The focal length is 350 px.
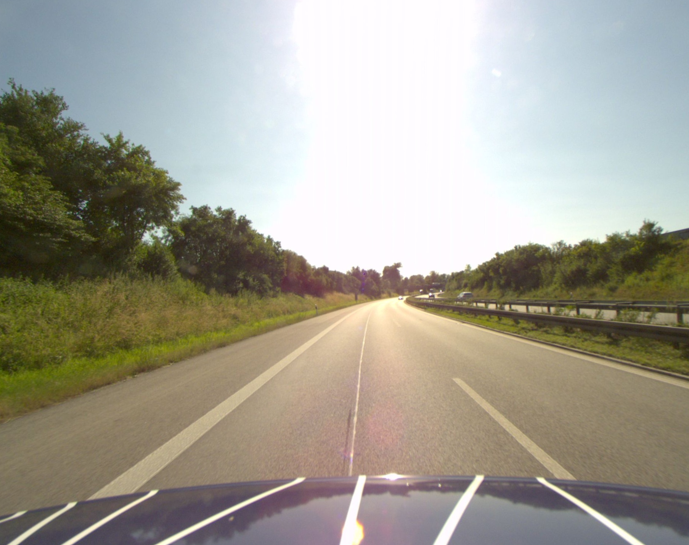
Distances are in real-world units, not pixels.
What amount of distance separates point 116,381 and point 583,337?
39.5ft

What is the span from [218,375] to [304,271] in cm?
4971

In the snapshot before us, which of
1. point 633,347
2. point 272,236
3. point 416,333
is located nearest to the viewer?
point 633,347

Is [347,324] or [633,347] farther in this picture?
[347,324]

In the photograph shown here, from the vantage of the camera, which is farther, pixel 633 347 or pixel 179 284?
pixel 179 284

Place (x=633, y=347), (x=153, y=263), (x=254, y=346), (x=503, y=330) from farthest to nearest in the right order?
1. (x=153, y=263)
2. (x=503, y=330)
3. (x=254, y=346)
4. (x=633, y=347)

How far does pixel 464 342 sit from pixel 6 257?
16.3 metres

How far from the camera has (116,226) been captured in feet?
80.7

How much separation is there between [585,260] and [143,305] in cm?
4486

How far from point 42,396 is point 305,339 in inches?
343

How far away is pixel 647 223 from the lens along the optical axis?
34.5 meters

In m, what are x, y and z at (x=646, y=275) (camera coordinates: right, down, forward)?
(27.41, 0.28, 30.12)

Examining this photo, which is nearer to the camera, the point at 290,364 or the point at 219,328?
the point at 290,364

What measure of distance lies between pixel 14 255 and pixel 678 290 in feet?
128

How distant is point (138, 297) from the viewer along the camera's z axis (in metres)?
16.9

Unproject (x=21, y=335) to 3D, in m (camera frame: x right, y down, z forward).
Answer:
(-8.65, 1.73, 9.72)

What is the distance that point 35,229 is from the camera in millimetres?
14142

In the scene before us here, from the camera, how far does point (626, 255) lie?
33274 millimetres

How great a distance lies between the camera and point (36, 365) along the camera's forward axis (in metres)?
9.11

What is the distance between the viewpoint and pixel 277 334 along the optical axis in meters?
16.1

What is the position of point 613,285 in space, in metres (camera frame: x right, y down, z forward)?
(26.48, 1.29, 32.66)

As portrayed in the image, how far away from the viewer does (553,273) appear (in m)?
47.7

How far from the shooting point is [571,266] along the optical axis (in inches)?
1619
